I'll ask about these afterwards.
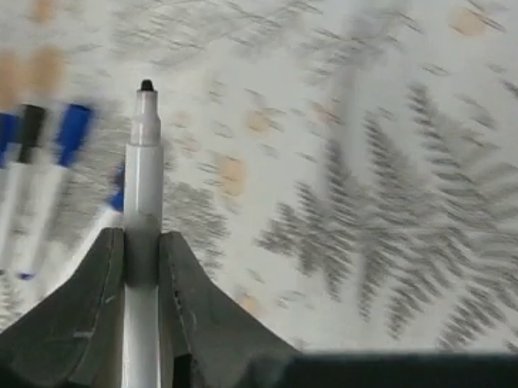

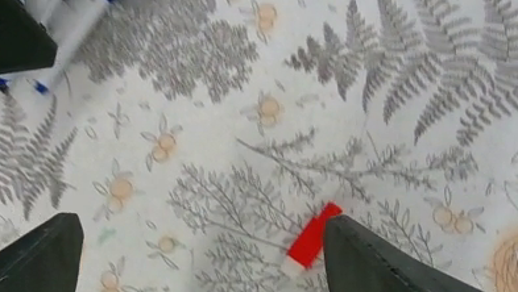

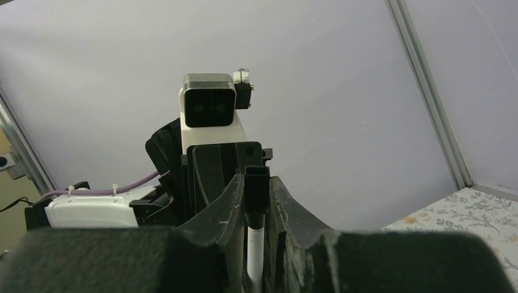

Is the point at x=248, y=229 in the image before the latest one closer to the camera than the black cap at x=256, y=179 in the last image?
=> no
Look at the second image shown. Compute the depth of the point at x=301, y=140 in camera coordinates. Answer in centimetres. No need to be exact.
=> roughly 31 centimetres
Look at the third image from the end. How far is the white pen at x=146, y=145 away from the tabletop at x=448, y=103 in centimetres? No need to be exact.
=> roughly 13 centimetres
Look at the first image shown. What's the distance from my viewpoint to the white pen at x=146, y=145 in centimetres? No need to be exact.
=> roughly 14 centimetres
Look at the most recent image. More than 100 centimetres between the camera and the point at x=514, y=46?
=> no
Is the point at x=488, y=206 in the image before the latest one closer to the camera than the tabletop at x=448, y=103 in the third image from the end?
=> no
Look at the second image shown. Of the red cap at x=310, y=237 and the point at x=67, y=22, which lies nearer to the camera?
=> the red cap at x=310, y=237
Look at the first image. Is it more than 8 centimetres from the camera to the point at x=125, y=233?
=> yes
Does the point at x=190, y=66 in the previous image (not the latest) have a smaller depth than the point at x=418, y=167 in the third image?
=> yes
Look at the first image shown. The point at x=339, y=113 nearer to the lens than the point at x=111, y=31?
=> yes
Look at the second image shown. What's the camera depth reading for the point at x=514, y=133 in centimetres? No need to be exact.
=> roughly 29 centimetres
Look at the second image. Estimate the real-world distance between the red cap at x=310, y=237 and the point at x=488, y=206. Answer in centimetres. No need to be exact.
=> roughly 9 centimetres
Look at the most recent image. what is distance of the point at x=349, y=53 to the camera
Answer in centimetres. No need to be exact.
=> roughly 74 centimetres
